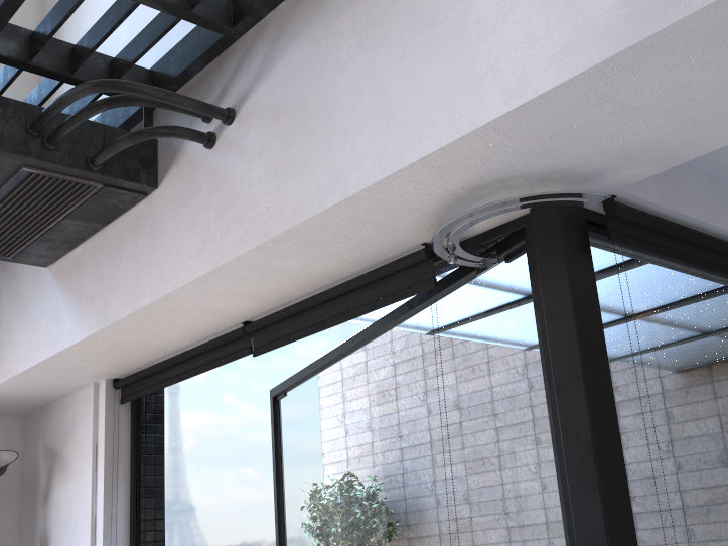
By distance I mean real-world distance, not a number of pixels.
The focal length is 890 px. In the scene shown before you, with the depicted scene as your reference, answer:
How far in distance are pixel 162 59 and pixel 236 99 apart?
514 mm

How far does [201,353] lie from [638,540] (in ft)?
6.51

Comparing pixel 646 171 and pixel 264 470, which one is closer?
pixel 646 171

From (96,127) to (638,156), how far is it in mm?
1871

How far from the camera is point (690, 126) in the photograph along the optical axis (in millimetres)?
2125

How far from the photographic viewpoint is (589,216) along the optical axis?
102 inches

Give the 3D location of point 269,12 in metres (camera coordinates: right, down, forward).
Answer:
(-0.30, -0.82, 2.84)

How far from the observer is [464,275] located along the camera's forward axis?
9.61 feet

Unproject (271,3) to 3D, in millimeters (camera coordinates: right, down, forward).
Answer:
(-288, -839, 2793)

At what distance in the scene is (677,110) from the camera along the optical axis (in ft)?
6.70

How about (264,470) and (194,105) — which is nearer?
(194,105)

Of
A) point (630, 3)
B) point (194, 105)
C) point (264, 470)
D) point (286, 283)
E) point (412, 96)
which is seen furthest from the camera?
point (264, 470)

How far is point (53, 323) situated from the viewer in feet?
12.4

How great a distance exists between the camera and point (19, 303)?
13.6 feet

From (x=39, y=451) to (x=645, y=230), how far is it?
11.3 feet

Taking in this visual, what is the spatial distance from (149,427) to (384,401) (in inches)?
56.1

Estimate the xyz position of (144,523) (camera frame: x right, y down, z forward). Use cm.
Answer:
(-102, 116, 417)

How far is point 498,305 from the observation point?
276cm

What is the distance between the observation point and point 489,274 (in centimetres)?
282

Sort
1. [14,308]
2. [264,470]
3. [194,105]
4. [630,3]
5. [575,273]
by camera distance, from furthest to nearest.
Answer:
[264,470] > [14,308] > [194,105] > [575,273] > [630,3]

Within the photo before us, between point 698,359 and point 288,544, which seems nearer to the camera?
point 698,359

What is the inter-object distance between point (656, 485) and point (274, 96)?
1.60 metres

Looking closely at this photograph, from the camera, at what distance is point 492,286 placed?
9.19ft
